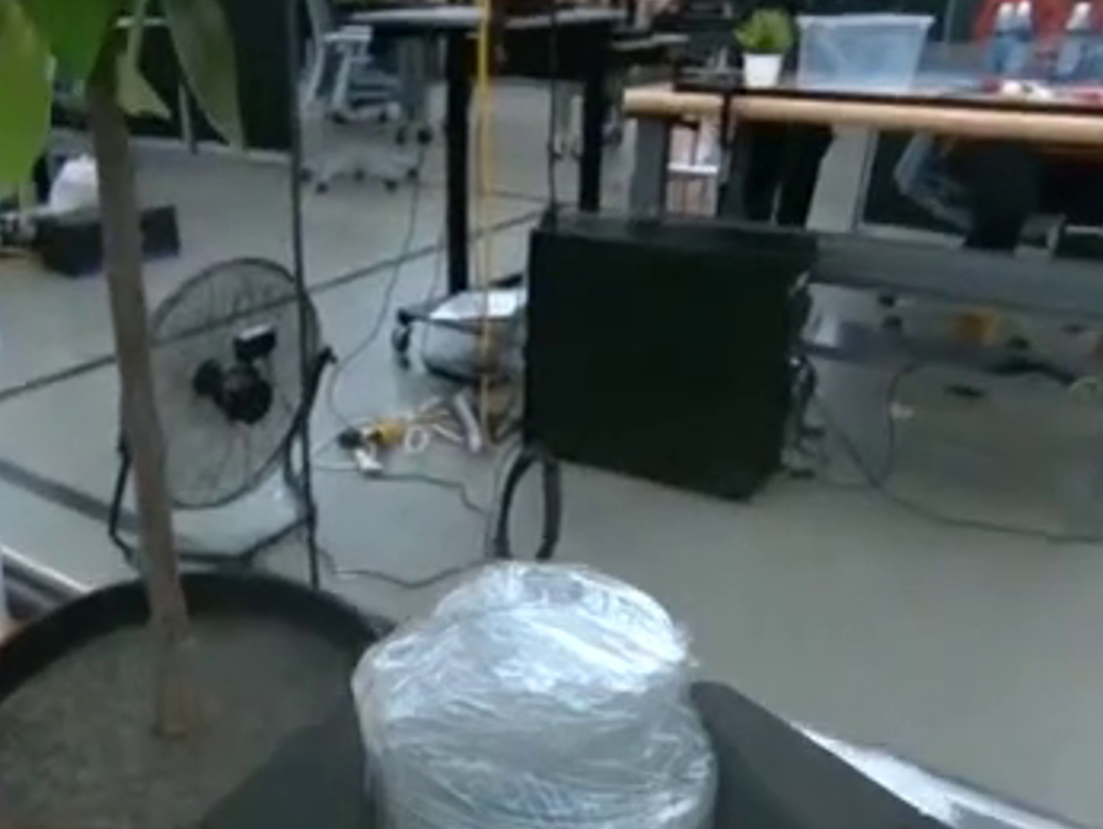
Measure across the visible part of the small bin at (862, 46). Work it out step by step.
Real size ≈ 26.3 cm
Edges: (801, 52), (919, 52)
Apparent size = 919 - 801 = 118 px
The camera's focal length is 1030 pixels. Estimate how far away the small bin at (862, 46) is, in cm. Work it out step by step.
Depth = focal length × real size / apparent size = 1030 × 26.3 / 118 = 229.6 cm
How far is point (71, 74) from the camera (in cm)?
20.2
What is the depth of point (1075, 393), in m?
2.316
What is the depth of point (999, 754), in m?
1.651
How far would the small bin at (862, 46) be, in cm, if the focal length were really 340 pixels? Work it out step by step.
Depth = focal length × real size / apparent size = 340 × 26.3 / 118 = 75.8 cm
